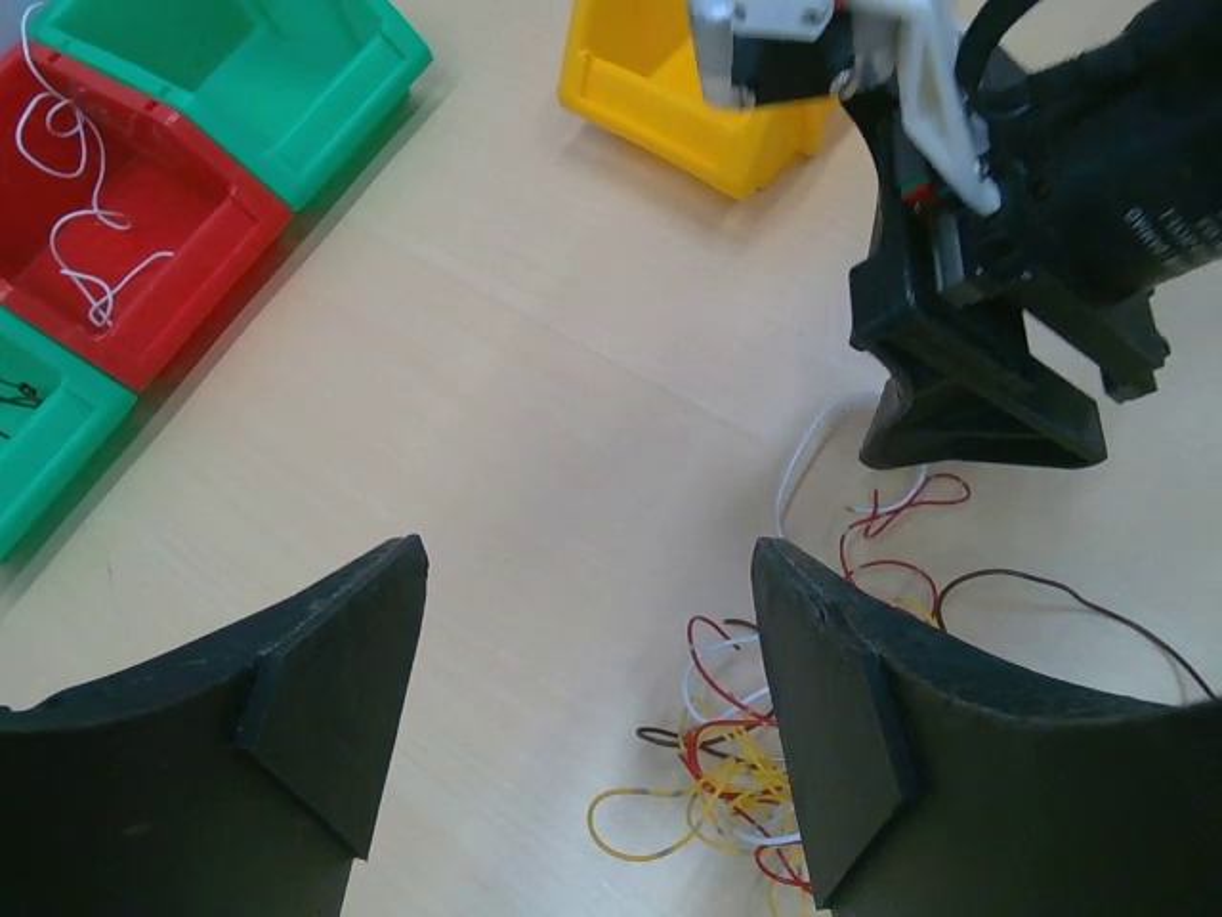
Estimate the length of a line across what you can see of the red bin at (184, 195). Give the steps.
Physical size ≈ 12.0 cm
Edge pixels: (28, 320), (167, 105)
Size in the image = √((167 − 28)² + (320 − 105)²) = 256 px
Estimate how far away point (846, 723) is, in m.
0.093
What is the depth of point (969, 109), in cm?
16.5
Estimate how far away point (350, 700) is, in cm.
11.1
